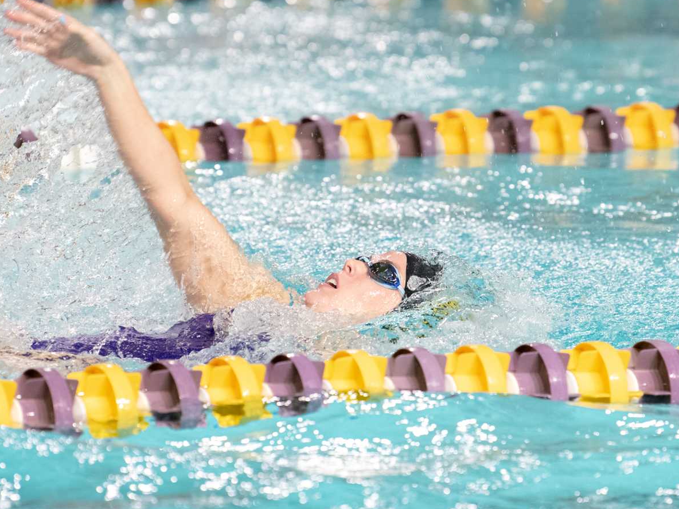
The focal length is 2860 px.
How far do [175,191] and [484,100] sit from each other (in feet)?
19.6

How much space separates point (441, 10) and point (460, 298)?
8725 mm

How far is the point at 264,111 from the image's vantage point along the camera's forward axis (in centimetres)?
1175

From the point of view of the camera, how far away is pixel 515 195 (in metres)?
9.68

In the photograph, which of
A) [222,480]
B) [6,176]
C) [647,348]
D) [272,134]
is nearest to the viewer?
[222,480]

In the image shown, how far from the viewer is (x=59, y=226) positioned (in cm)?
754

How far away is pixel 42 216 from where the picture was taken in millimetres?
7609

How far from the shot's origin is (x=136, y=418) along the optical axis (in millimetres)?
5679

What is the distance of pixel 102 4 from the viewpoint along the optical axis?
604 inches

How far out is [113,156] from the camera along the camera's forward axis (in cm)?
779

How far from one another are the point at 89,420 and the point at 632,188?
4.43m

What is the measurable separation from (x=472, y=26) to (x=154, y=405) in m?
9.10

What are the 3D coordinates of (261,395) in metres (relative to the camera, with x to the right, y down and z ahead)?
(-0.16, 0.29, 5.82)

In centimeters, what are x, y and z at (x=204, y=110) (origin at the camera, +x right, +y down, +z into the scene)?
(-55, -59, 1171)

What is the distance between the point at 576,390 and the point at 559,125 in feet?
15.4

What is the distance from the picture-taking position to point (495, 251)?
8415mm

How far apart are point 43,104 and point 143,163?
0.99 m

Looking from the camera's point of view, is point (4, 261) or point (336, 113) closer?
point (4, 261)

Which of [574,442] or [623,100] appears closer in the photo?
[574,442]

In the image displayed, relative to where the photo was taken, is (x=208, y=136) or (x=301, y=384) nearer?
(x=301, y=384)

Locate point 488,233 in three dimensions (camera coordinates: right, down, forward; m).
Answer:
(0.46, -0.06, 8.78)

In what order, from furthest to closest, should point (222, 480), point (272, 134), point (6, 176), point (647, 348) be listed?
point (272, 134), point (6, 176), point (647, 348), point (222, 480)

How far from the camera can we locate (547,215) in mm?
9171
